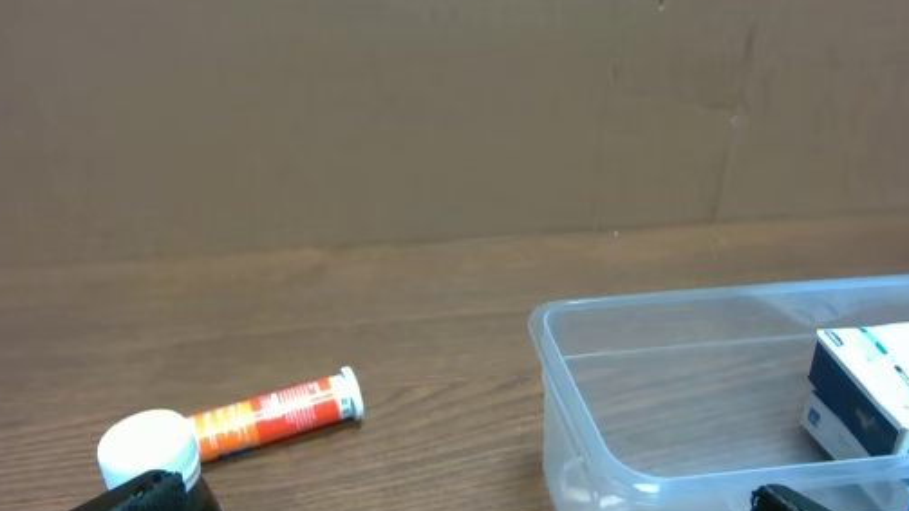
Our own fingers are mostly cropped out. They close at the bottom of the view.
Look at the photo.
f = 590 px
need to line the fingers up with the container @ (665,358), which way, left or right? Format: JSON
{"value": "right"}
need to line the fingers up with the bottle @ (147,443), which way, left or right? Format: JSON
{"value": "left"}
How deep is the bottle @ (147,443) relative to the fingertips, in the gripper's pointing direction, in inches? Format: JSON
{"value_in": 3.3}
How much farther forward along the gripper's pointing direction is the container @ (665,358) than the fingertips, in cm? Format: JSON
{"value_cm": 21.1}
